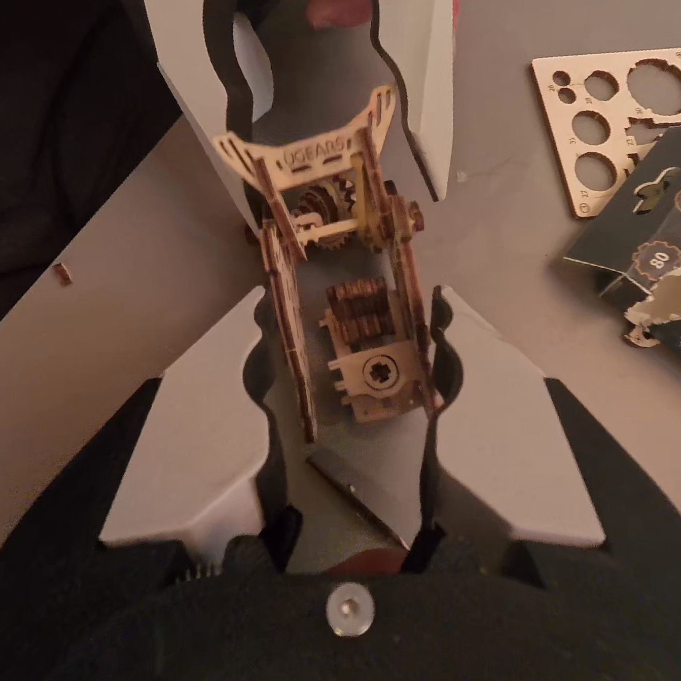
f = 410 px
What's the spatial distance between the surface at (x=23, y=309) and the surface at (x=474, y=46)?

248 millimeters

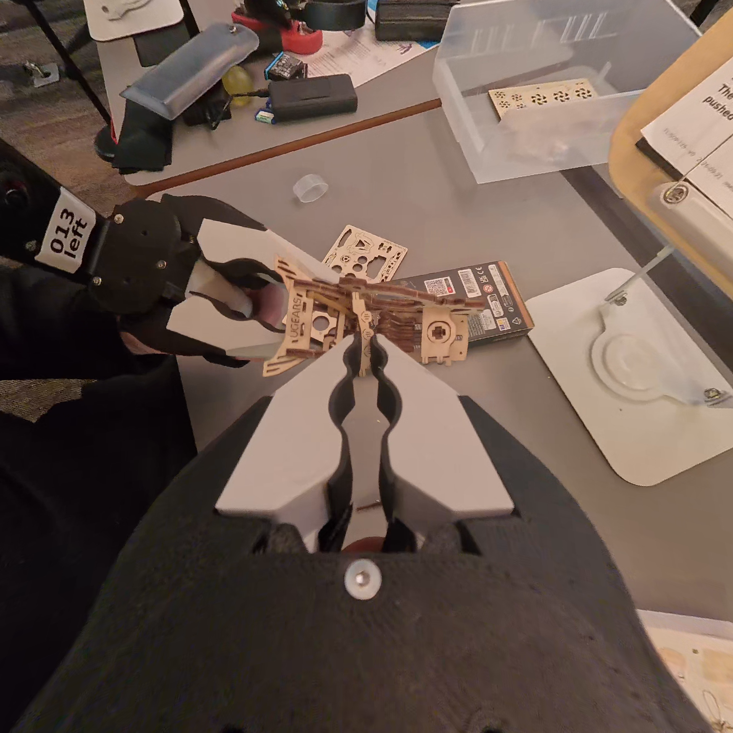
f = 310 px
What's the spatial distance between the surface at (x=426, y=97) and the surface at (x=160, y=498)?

644 millimeters

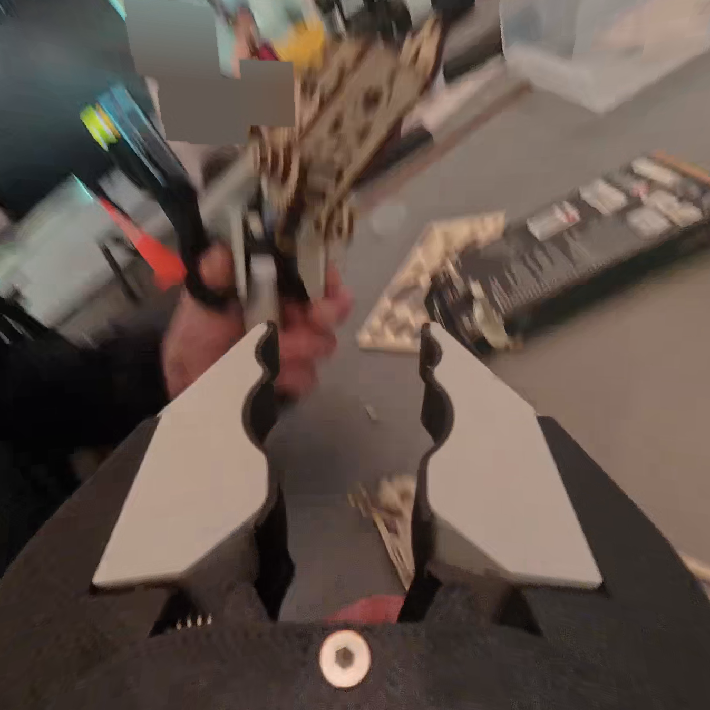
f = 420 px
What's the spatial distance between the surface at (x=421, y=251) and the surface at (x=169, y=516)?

412 millimeters

